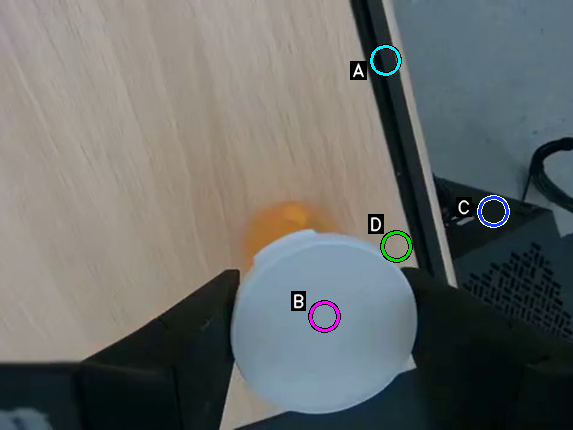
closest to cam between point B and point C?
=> Point B.
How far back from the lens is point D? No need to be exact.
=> 158 mm.
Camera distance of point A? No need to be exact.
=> 146 mm.
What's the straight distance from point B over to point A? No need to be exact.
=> 104 mm.
